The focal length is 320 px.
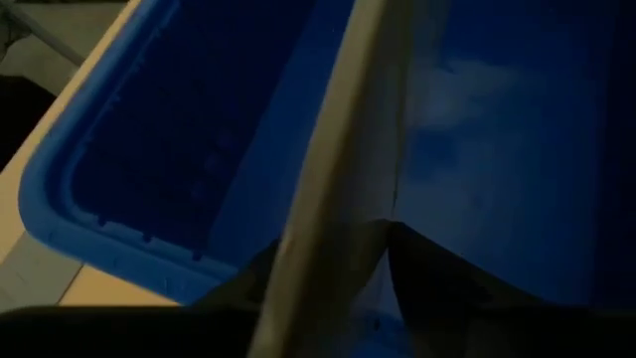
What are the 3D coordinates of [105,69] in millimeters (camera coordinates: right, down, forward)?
(-137, -72, 203)

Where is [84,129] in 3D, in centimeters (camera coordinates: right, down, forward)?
(-14.2, -3.1, 19.2)

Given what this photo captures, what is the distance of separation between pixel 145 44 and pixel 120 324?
235 millimetres

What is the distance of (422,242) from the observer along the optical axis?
87mm

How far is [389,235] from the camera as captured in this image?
0.345 ft

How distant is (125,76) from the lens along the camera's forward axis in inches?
8.26

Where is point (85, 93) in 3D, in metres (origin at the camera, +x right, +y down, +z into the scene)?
(-0.145, -0.054, 0.197)

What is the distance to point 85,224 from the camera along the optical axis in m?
0.17

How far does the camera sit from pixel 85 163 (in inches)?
7.48

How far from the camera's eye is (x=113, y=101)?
0.20 meters

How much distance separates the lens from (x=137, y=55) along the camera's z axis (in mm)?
215

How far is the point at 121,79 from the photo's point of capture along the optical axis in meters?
0.21

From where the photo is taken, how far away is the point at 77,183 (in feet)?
0.61
